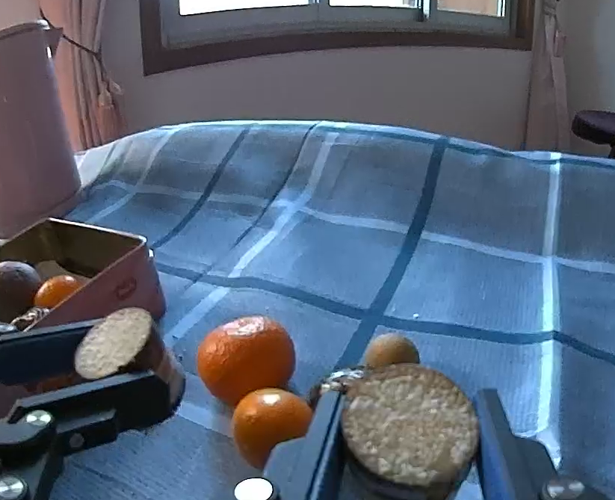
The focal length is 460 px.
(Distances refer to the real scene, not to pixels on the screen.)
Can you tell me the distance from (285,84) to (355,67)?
286mm

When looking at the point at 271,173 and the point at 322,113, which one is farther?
the point at 322,113

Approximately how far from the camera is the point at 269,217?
38.0 cm

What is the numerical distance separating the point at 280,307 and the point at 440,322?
0.311 feet

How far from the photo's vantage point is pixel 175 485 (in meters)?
0.169

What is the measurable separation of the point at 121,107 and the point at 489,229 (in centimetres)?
99.7

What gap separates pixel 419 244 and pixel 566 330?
0.131m

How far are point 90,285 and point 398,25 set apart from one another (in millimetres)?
1670

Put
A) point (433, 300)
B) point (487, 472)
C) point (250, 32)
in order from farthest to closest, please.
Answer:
point (250, 32), point (433, 300), point (487, 472)

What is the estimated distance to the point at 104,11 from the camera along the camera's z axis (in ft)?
3.074

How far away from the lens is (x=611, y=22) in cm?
180.1

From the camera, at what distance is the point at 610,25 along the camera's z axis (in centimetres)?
181.1

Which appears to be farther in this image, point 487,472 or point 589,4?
point 589,4

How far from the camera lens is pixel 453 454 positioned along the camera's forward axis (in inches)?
3.53

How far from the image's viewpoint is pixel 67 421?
110 mm

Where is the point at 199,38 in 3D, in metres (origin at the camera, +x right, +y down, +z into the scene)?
(-0.344, -0.618, 1.228)

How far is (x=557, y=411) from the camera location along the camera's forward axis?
6.61 inches

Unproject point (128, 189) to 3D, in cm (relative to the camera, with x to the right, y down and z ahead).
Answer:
(-20.1, -6.8, 47.7)

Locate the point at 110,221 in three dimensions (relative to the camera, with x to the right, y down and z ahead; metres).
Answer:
(-0.198, -0.031, 0.427)

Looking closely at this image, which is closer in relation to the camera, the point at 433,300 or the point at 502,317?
the point at 502,317

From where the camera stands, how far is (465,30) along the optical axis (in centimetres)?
176.9

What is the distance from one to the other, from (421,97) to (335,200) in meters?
1.527

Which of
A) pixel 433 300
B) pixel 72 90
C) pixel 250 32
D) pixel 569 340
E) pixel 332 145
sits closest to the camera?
pixel 569 340
